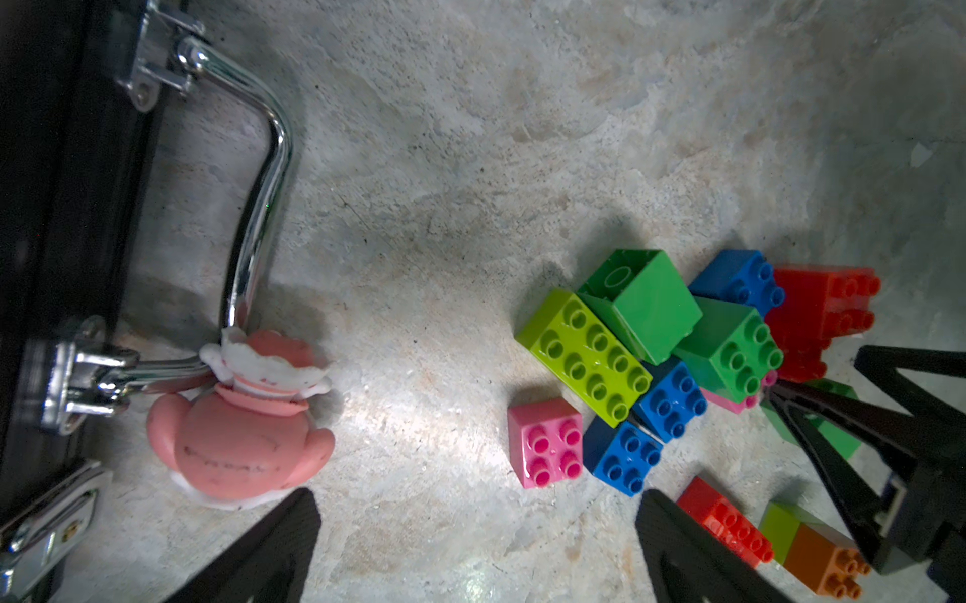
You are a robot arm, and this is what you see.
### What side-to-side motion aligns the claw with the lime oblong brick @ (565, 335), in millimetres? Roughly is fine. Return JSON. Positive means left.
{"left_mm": -39}

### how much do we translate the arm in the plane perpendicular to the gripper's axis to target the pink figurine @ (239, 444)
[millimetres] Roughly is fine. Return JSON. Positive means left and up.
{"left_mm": 77, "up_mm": 1}

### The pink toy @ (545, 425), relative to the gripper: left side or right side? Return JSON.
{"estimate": "right"}

